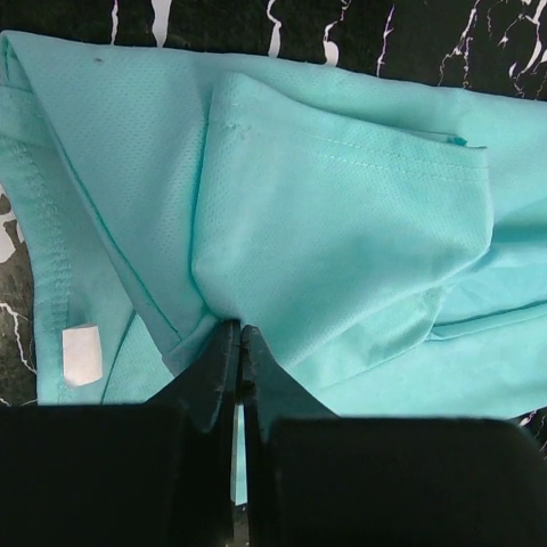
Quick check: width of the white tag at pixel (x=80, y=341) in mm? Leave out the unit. 14
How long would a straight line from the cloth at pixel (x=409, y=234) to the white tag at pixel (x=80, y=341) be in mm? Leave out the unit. 146
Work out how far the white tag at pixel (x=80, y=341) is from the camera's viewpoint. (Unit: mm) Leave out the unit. 175
